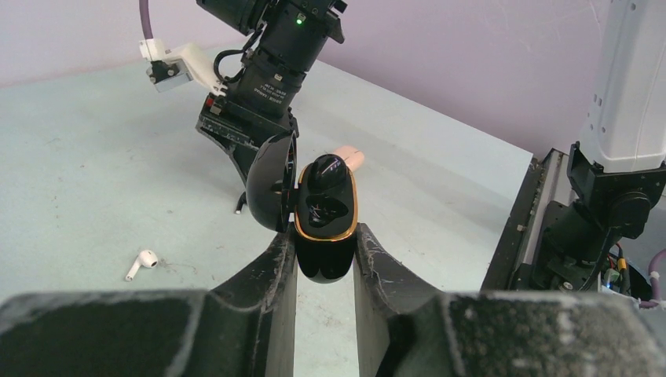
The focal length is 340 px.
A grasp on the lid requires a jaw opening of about 17 millimetres.
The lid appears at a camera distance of 114 millimetres.
